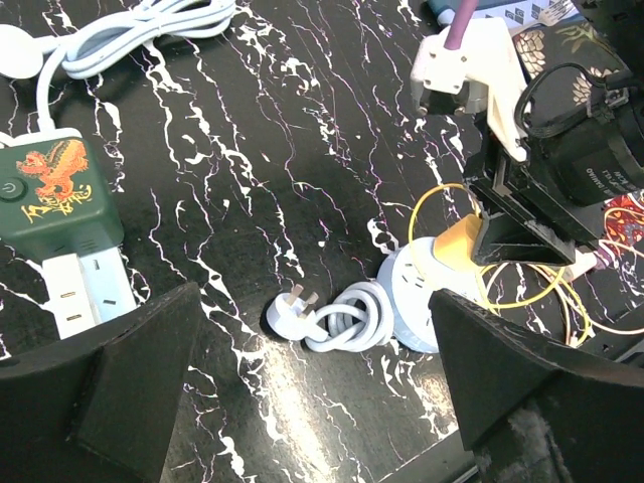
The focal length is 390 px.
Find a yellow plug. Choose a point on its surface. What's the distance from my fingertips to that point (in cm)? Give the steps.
Where the fingertips would meet: at (318, 296), depth ≈ 14.9 cm
Yellow plug: at (455, 244), depth ≈ 32.1 cm
Forward = object depth - fingertip depth = 32.1 - 14.9 = 17.2 cm
Right of the fingertips ≈ 11.0 cm
Down from the fingertips ≈ -2.0 cm
Total distance = √(forward² + right² + down²) = √(17.2² + 11.0² + (-2.0)²) = 20.5 cm
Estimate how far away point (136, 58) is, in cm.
35.4
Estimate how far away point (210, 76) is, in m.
0.371
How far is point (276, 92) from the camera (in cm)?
38.9
